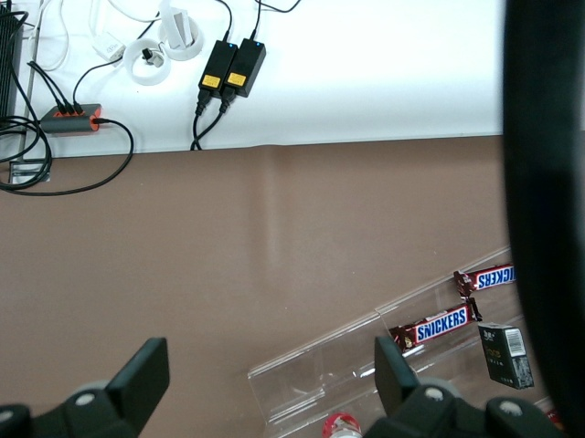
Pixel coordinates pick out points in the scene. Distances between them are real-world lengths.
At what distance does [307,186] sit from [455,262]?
276 mm

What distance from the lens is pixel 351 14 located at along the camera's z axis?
0.721m

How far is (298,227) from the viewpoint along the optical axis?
0.615 m

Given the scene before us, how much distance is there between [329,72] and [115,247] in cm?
49.5

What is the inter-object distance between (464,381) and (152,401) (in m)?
0.530

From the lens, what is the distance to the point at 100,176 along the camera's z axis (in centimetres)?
65.6

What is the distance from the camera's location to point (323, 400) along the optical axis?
0.534m

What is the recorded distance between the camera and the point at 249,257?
1.963 ft

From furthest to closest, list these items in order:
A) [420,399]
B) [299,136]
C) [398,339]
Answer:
1. [299,136]
2. [398,339]
3. [420,399]

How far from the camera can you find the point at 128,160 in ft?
2.174

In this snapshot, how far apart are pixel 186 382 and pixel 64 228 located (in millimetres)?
334

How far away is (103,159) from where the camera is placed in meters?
0.670

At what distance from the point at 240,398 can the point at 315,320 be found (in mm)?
159

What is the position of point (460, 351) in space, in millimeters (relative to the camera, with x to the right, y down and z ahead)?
(239, 200, 537)

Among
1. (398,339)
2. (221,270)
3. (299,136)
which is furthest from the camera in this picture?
(299,136)

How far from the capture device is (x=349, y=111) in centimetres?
67.7

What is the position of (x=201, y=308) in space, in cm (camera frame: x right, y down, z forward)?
(-15.3, 14.8, 57.7)

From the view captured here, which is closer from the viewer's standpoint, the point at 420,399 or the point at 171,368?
the point at 420,399

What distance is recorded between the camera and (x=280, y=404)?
1.772 feet

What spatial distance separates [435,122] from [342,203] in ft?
0.791

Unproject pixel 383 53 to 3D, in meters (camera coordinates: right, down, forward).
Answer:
(0.163, -0.313, 0.697)

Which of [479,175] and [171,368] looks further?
[479,175]

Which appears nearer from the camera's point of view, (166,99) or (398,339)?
(398,339)
